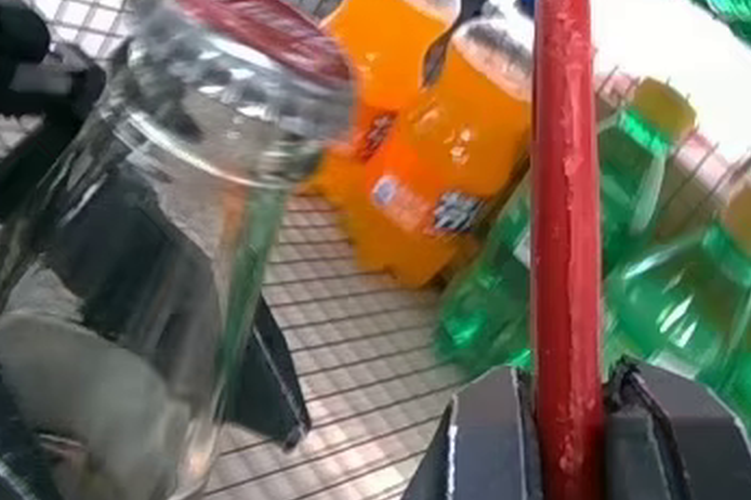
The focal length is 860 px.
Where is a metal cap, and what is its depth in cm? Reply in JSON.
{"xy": [254, 70], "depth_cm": 11.8}
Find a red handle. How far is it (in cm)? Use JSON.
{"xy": [565, 260], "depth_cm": 7.8}
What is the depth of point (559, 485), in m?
0.074
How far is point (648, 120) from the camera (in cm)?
36.7
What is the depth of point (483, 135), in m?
0.385
